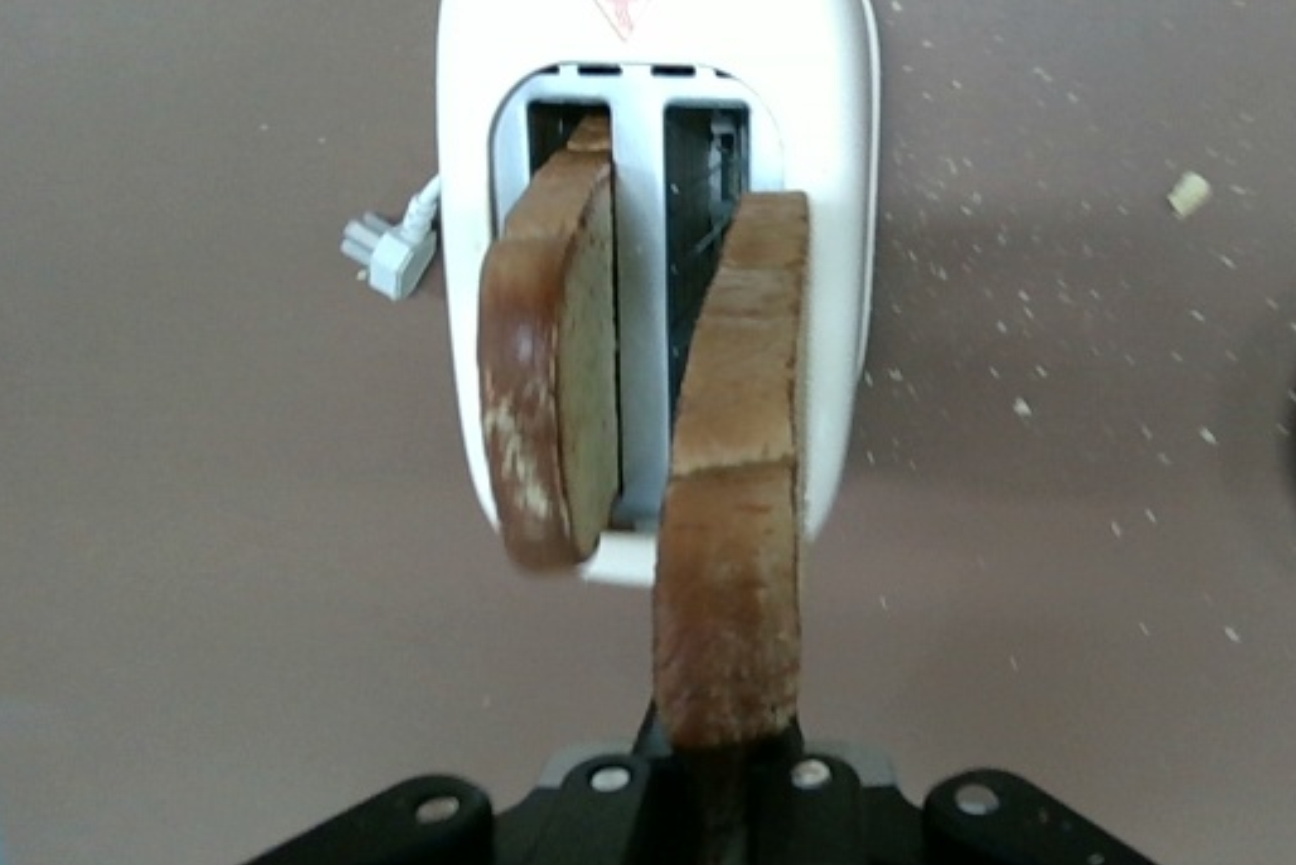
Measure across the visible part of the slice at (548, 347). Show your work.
Actual size ~ 11.1 cm
Endpoints: (544, 166), (553, 569)
Apparent size = sqrt((553 - 544)**2 + (569 - 166)**2) = 403 px
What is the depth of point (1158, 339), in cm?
45.1
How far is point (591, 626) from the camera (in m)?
0.521
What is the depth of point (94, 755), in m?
0.574
